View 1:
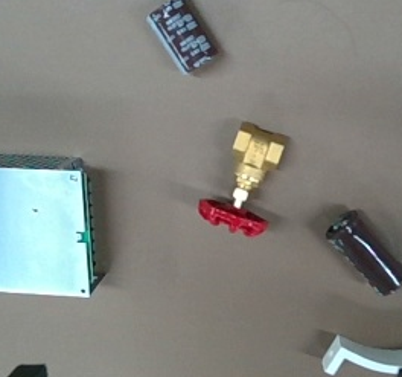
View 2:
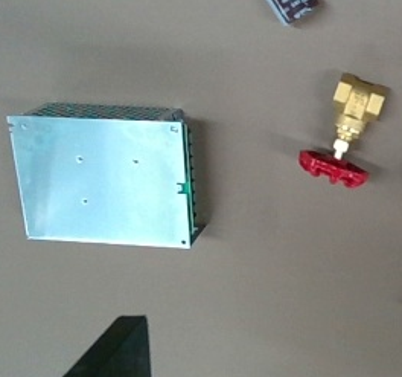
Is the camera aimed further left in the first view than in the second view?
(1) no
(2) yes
1
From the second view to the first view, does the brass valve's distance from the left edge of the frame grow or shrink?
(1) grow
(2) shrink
2
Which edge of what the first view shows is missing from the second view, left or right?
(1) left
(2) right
2
